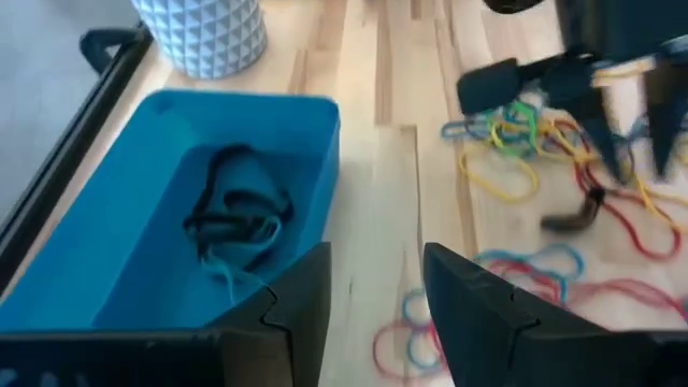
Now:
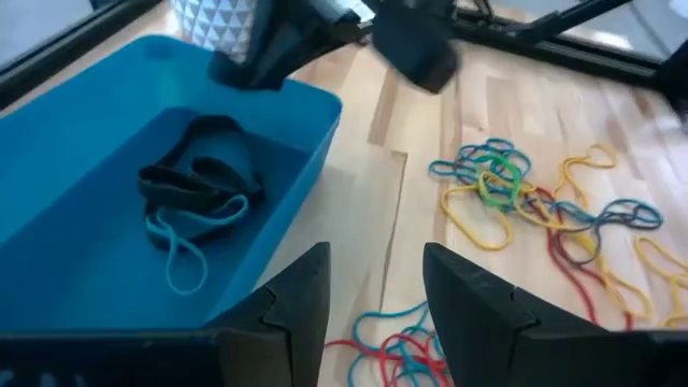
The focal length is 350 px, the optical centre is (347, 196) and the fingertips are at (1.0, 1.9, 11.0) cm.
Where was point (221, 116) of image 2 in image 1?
[235, 145]
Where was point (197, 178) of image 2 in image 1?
[231, 213]
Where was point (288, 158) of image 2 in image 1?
[304, 165]
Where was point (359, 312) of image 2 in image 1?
[405, 290]
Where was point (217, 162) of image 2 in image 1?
[244, 192]
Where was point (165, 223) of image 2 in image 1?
[216, 258]
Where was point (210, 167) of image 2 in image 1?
[239, 197]
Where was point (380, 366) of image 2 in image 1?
[433, 339]
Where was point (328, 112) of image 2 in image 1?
[327, 116]
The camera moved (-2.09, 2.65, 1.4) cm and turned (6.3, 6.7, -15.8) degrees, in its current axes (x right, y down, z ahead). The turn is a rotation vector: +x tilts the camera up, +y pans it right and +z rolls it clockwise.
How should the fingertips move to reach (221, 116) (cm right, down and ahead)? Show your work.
Same point in image 1: (235, 145)
Lens distortion: small
Without the rotation = (235, 145) rotated by (-6.3, -6.7, 15.8) degrees = (204, 147)
Shift in y = 147 - 116 = 31 px
Pixels from centre = 147 - 196 = -49 px
Depth = (focal length · move down - pixels from centre · move ahead) / shift = (350 · 2.65 - (-49) · 1.4) / 31 = (927.5 - (-68.6)) / 31 = 996.1 / 31 = 32.1 cm
Right of the camera = (x - centre x) · depth / focal length = (221 - 347) · 32.1 / 350 = -11.6 cm
Down from the camera = (y - centre y) · depth / focal length = (116 - 196) · 32.1 / 350 = -7.3 cm
From the fingertips = (right, down, depth) - fingertips = (-11.6, -7.3, 32.1) - (1.0, 1.9, 11.0) = (-12.6, -9.2, 21.1) cm
If I closed now, would that point be between the fingertips? no
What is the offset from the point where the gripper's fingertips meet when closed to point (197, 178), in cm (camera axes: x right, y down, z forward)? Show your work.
Same point in image 1: (231, 213)
Lens distortion: small
Without the rotation = (231, 213) rotated by (-6.3, -6.7, 15.8) degrees = (177, 213)
Shift in y = 213 - 178 = 35 px
Pixels from centre = 213 - 196 = 17 px
Depth = (focal length · move down - pixels from centre · move ahead) / shift = (350 · 2.65 - 17 · 1.4) / 35 = (927.5 - 23.8) / 35 = 903.7 / 35 = 25.8 cm
Right of the camera = (x - centre x) · depth / focal length = (197 - 347) · 25.8 / 350 = -11.1 cm
Down from the camera = (y - centre y) · depth / focal length = (178 - 196) · 25.8 / 350 = -1.3 cm
From the fingertips = (right, down, depth) - fingertips = (-11.1, -1.3, 25.8) - (1.0, 1.9, 11.0) = (-12.1, -3.2, 14.8) cm
If I closed now, would that point be between the fingertips? no
